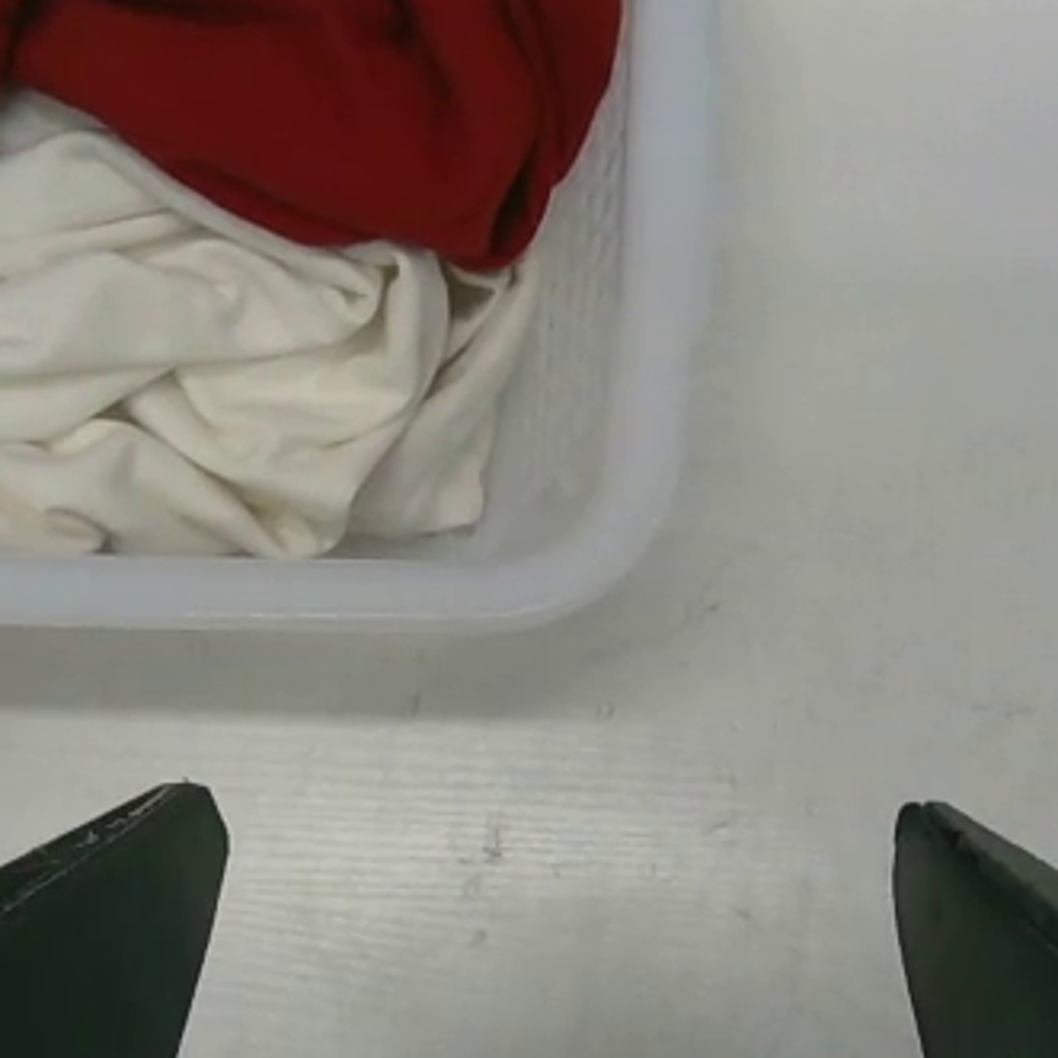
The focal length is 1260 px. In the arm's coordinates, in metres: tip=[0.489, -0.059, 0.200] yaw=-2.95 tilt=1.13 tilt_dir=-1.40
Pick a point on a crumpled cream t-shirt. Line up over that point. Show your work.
Crumpled cream t-shirt: at (123, 381)
Spot straight below the gripper: (561, 916)
Offset right in the image ≈ -0.098 m
Offset up in the image ≈ 0.111 m
Image right, in the arm's axes = (cos(yaw), sin(yaw)) = (cos(-2.95), sin(-2.95)) = (-0.982, -0.190)
Image up, in the arm's axes = (-sin(yaw), cos(yaw)) = (0.190, -0.982)
Move = offset right × image right + offset up × image up = -0.098 × (-0.982, -0.190) + 0.111 × (0.190, -0.982) = (0.117, -0.090) m
Target = tip + move = (0.489, -0.059) + (0.117, -0.090) = (0.606, -0.149) m
Length of the move = √(0.117² + (-0.090)²) = 0.148 m
Lined up already (within 0.02 m)? 0.148 ≥ 0.02, so no
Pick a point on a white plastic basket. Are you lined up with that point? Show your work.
White plastic basket: at (634, 509)
Spot straight below the gripper: (561, 916)
Offset right in the image ≈ 0.014 m
Offset up in the image ≈ 0.072 m
Image right, in the arm's axes = (cos(yaw), sin(yaw)) = (cos(-2.95), sin(-2.95)) = (-0.982, -0.190)
Image up, in the arm's axes = (-sin(yaw), cos(yaw)) = (0.190, -0.982)
Move = offset right × image right + offset up × image up = 0.014 × (-0.982, -0.190) + 0.072 × (0.190, -0.982) = (0.000, -0.073) m
Target = tip + move = (0.489, -0.059) + (0.000, -0.073) = (0.489, -0.132) m
Length of the move = √(0.000² + (-0.073)²) = 0.073 m
Lined up (within 0.02 m)? 0.073 ≥ 0.02, so no
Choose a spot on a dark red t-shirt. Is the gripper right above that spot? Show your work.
Dark red t-shirt: at (218, 30)
Spot straight below the gripper: (561, 916)
Offset right in the image ≈ -0.074 m
Offset up in the image ≈ 0.176 m
Image right, in the arm's axes = (cos(yaw), sin(yaw)) = (cos(-2.95), sin(-2.95)) = (-0.982, -0.190)
Image up, in the arm's axes = (-sin(yaw), cos(yaw)) = (0.190, -0.982)
Move = offset right × image right + offset up × image up = -0.074 × (-0.982, -0.190) + 0.176 × (0.190, -0.982) = (0.106, -0.159) m
Target = tip + move = (0.489, -0.059) + (0.106, -0.159) = (0.595, -0.218) m
Length of the move = √(0.106² + (-0.159)²) = 0.191 m
Lined up (within 0.02 m)? 0.191 ≥ 0.02, so no
